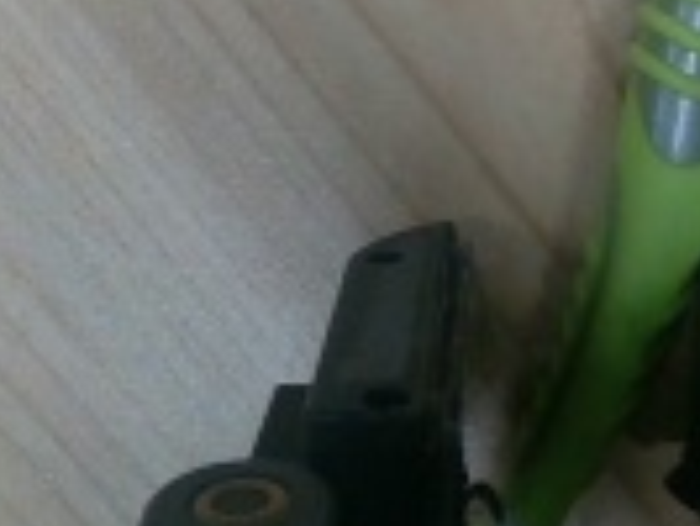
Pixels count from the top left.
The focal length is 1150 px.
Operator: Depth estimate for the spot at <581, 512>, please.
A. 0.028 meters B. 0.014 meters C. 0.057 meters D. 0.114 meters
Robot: D. 0.114 meters
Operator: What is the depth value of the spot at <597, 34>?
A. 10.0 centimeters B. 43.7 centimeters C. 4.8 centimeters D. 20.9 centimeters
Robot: A. 10.0 centimeters
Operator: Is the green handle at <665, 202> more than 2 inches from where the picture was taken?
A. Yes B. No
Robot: A. Yes
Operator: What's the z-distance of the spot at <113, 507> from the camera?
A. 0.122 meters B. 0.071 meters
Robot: A. 0.122 meters
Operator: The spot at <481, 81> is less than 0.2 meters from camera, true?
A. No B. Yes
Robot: B. Yes
